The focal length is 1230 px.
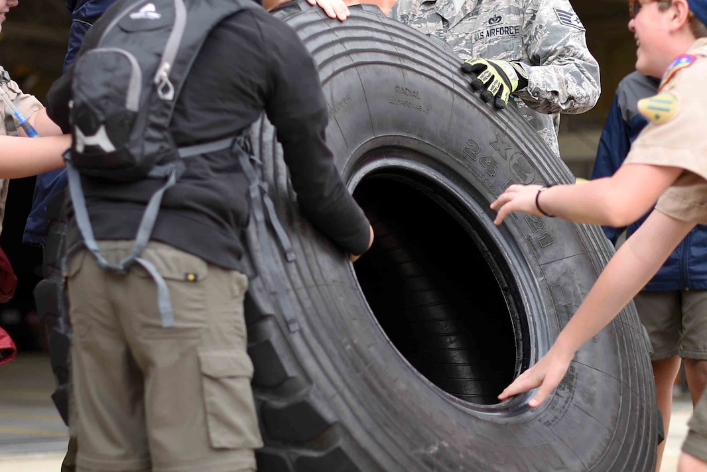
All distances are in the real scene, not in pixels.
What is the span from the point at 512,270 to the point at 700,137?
0.99 metres

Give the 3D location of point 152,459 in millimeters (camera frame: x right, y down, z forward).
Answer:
(-352, 393, 2156)

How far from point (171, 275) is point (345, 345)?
40cm

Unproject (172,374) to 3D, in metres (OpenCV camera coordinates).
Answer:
(-0.31, 0.24, 2.13)

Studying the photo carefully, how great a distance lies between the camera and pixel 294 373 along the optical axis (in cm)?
222

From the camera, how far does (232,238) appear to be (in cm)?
221

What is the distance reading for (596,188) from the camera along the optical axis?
2360 mm

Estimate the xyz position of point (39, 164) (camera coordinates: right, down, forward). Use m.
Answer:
(-0.67, -0.15, 2.62)

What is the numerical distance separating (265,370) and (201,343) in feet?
0.49

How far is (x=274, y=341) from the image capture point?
87.6 inches

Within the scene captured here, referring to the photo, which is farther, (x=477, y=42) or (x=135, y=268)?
(x=477, y=42)

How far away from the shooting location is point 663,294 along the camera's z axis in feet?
13.5

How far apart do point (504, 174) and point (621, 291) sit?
80 cm

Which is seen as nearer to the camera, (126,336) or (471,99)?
(126,336)

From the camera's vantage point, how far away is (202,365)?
2.11 m

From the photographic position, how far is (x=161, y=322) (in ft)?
6.97

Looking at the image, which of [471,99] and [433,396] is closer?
[433,396]

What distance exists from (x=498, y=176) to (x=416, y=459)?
3.71ft

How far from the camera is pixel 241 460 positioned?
2129 mm

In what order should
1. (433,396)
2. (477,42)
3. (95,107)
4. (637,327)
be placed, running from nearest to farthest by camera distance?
(95,107) < (433,396) < (637,327) < (477,42)

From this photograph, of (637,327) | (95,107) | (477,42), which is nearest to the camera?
(95,107)

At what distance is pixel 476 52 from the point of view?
12.6 ft

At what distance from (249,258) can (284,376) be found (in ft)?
0.78
